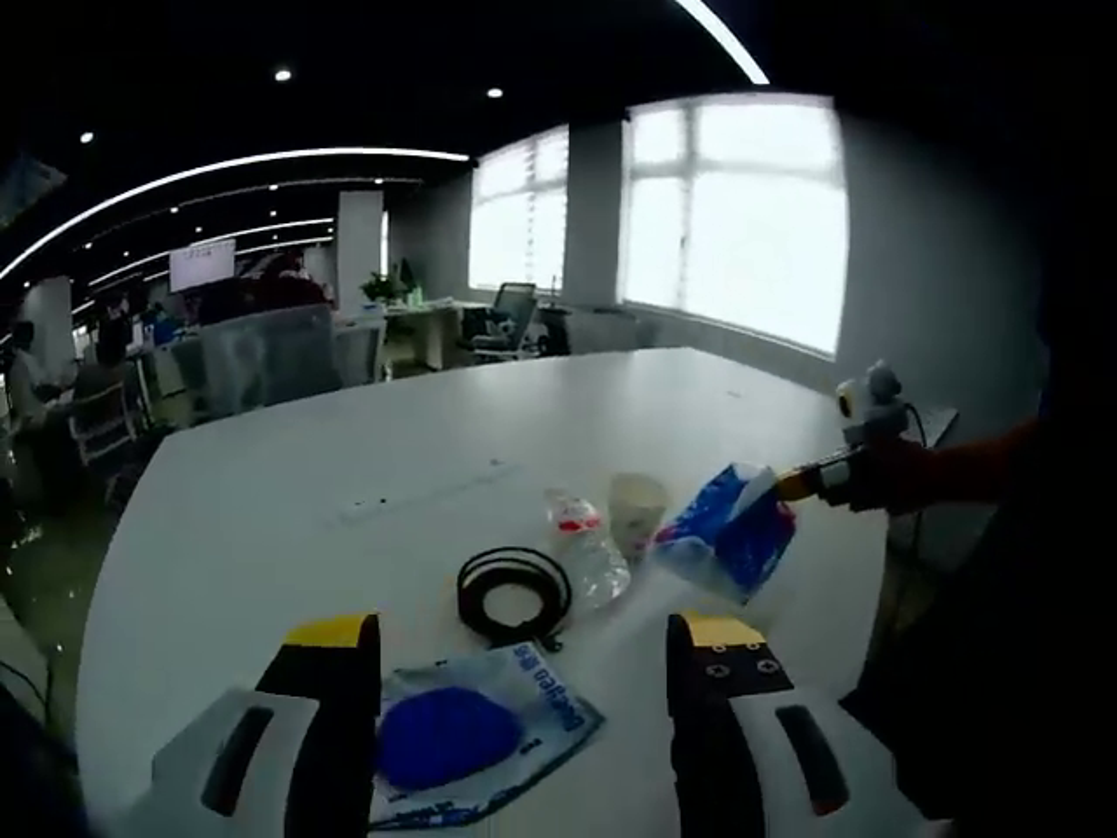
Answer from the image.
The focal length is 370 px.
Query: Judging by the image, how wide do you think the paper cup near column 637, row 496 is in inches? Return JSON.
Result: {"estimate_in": 2.4}
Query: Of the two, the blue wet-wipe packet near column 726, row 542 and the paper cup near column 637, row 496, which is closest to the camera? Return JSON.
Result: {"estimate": "blue wet-wipe packet"}
